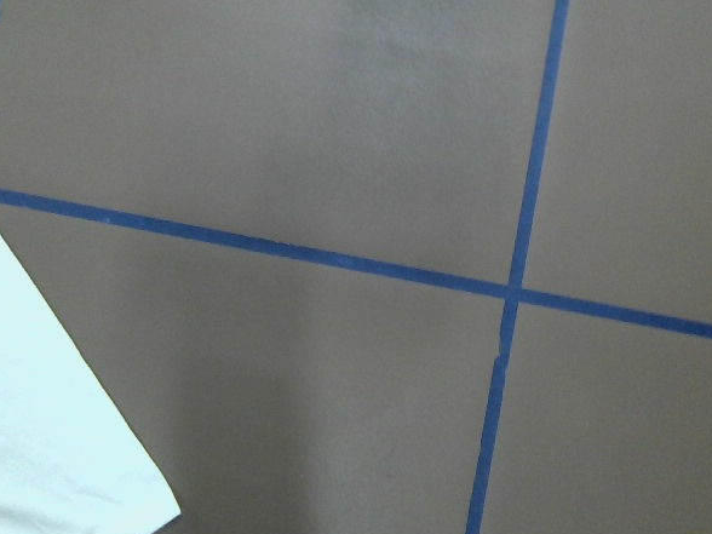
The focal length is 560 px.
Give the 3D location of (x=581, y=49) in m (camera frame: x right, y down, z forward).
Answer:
(0.168, -0.162, 0.412)

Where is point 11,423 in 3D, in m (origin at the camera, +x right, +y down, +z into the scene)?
(-0.237, 0.107, 0.386)

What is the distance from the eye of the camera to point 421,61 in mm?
410

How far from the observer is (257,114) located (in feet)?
1.329

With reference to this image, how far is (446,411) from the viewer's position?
392 mm

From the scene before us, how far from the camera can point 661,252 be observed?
0.400 metres

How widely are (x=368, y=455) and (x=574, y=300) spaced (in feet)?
0.596

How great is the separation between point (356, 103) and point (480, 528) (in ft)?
1.023

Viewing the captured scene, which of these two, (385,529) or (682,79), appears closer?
(385,529)

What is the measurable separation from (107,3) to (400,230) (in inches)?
10.75

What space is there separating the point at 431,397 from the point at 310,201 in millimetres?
163

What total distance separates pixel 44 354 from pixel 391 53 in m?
0.326

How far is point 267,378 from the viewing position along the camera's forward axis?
0.392 metres

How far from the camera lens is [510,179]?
0.404m

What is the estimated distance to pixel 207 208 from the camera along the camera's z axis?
1.311 ft

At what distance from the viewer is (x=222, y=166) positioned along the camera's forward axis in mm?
402

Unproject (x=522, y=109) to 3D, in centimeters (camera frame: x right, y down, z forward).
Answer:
(12.2, -11.5, 40.8)

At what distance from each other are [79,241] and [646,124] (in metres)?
0.418

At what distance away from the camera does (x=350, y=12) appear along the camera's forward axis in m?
0.412
